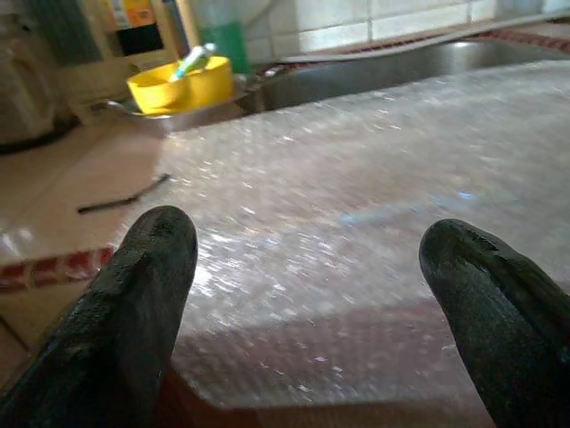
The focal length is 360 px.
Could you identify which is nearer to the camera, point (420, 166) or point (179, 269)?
point (179, 269)

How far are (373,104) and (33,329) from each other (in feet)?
1.03

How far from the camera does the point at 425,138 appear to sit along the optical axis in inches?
9.78

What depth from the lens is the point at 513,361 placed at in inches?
2.59

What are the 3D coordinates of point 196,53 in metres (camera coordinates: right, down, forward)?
(-0.096, -0.169, 0.377)

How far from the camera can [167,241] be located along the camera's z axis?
0.09 m

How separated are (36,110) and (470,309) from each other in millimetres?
520

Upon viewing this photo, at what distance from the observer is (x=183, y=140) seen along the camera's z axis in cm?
33.4

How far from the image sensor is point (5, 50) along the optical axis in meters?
0.41

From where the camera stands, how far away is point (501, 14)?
614 mm

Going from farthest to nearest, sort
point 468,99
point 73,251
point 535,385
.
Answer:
point 468,99
point 73,251
point 535,385

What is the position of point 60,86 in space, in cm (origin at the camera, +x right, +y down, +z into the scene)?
(-30.6, -17.3, 48.3)

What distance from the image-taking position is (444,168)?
21.5 centimetres

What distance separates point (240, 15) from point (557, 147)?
61.2 cm

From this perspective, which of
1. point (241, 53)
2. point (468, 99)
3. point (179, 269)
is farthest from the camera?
point (241, 53)

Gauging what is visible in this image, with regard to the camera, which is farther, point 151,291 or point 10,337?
point 10,337

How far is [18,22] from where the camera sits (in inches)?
16.83

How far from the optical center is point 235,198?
227mm

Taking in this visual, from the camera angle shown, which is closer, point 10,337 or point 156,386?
point 156,386

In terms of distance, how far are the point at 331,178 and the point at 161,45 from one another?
1.368ft

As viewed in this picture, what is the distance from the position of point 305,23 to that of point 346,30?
0.268 feet

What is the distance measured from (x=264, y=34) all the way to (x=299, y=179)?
0.56 m

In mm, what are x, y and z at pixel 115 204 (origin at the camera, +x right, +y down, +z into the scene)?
(-135, -8, 281)
